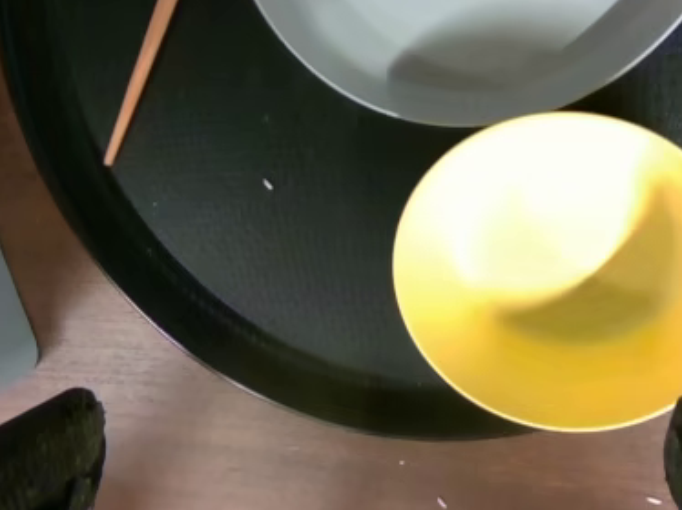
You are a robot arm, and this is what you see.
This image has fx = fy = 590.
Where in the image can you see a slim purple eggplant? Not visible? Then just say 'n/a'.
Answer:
n/a
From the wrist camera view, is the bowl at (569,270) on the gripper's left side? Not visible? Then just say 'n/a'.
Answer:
no
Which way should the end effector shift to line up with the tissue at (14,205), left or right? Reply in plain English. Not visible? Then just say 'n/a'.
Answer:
n/a
